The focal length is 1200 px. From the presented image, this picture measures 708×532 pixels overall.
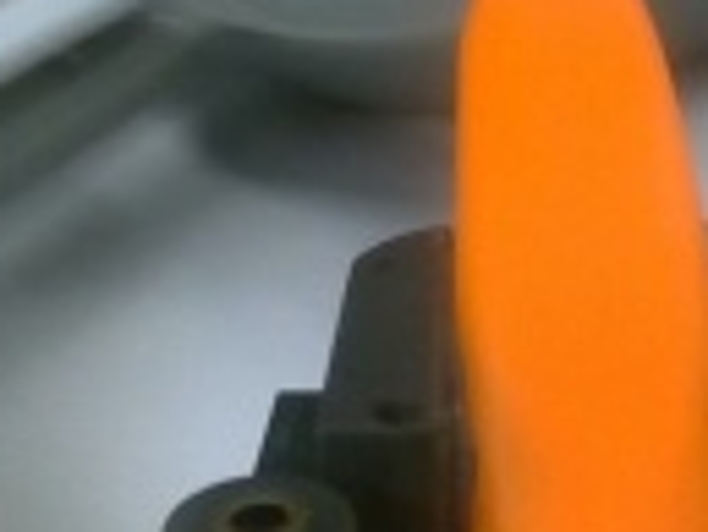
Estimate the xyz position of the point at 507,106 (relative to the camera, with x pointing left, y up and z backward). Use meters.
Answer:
(-0.013, 0.014, -0.101)

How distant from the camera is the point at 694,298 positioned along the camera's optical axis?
0.287 feet

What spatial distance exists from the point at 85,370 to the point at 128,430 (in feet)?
0.068

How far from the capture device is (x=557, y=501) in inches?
3.06

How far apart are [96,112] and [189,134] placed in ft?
0.144

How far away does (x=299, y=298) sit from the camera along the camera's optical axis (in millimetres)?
216

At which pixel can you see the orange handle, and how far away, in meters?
[595,425], 0.081 meters

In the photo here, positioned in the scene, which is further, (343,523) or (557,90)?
(557,90)

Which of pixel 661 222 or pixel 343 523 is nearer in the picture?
pixel 343 523

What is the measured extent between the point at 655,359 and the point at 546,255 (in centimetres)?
1.2

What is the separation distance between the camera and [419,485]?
75 millimetres

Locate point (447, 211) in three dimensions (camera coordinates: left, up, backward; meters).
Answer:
(-0.018, 0.010, -0.220)

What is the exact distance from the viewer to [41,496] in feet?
0.668

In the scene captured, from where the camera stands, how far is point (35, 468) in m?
0.208

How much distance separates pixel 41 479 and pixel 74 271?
0.054 metres

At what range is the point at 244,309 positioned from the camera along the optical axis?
8.67 inches

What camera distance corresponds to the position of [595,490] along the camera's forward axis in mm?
78
